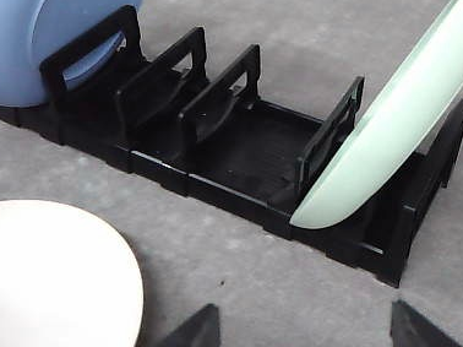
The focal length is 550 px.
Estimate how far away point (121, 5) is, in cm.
46.4
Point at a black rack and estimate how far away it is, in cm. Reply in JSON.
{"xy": [216, 144], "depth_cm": 45.6}
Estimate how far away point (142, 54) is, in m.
0.554
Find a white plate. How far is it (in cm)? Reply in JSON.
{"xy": [407, 109], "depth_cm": 26.2}
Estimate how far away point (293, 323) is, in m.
0.355
